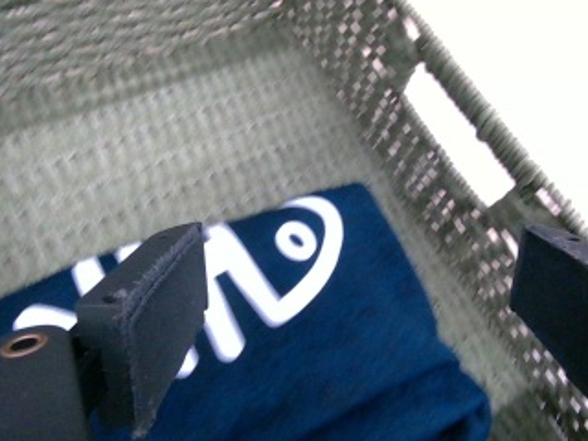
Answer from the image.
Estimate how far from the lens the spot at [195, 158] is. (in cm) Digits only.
28.0
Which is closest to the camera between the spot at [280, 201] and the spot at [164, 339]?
spot at [164, 339]
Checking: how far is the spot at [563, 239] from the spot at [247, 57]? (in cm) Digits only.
28.2
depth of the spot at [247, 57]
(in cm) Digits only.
31.4
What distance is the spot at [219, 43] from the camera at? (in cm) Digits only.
31.8
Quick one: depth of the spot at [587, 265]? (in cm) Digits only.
7.2
